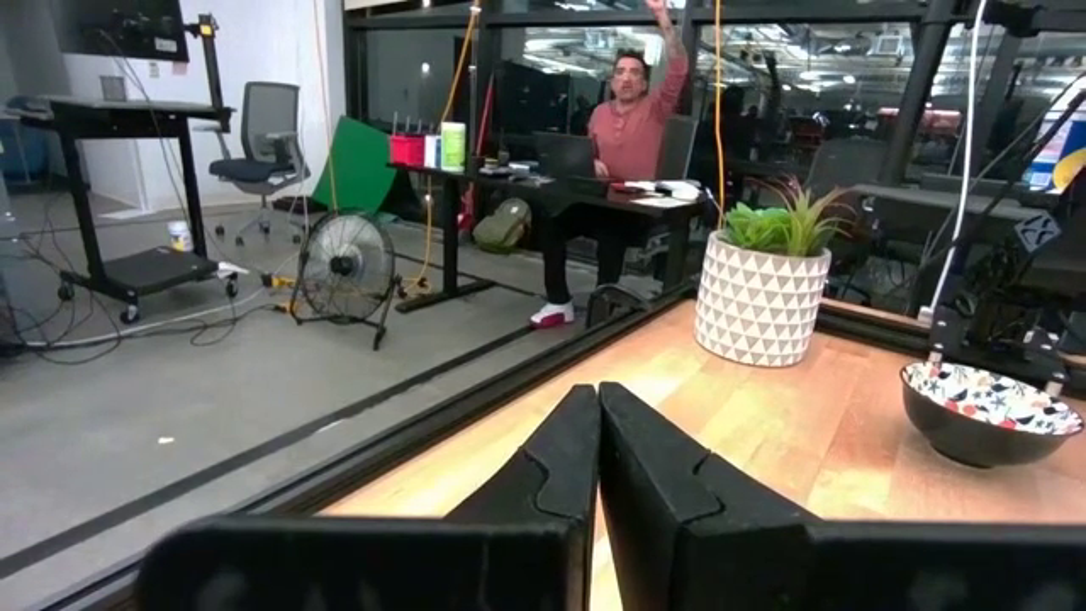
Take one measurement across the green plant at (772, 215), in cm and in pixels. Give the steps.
True span ≈ 11.1 cm
Edge pixels: (734, 209), (838, 226)
Apparent span = √((838 − 734)² + (226 − 209)²) = 105 px
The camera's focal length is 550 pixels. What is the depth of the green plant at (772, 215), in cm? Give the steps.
Distance = focal length × true span ÷ apparent span = 550 × 11.1 ÷ 105 = 58.1 cm
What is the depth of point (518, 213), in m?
3.467
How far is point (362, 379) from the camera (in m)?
2.170
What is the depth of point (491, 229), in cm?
349.1
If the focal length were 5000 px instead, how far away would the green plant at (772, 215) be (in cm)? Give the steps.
Distance = focal length × true span ÷ apparent span = 5000 × 11.1 ÷ 105 = 528.6 cm
